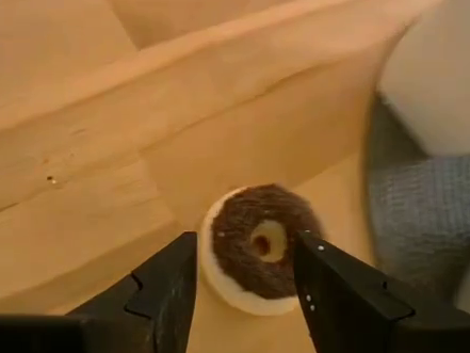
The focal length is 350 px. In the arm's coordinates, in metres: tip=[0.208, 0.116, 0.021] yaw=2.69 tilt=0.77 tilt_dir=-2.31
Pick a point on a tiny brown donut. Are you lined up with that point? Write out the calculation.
Tiny brown donut: at (244, 262)
Where the gripper would land if lowered vertically: (220, 255)
Error right in the image ≈ 0.008 m
Error up in the image ≈ -0.003 m
Image right, in the arm's axes = (cos(yaw), sin(yaw)) = (cos(2.69), sin(2.69)) = (-0.900, 0.436)
Image up, in the arm's axes = (-sin(yaw), cos(yaw)) = (-0.436, -0.900)
Move = error right · image right + error up · image up = 0.008 · (-0.900, 0.436) + (-0.003) · (-0.436, -0.900) = (-0.006, 0.006) m
New position = tip + move = (0.208, 0.116) + (-0.006, 0.006) = (0.202, 0.122) m
Distance to move = √((-0.006)² + 0.006²) = 0.008 m
Lined up (within 0.02 m)? 0.008 < 0.02, so yes
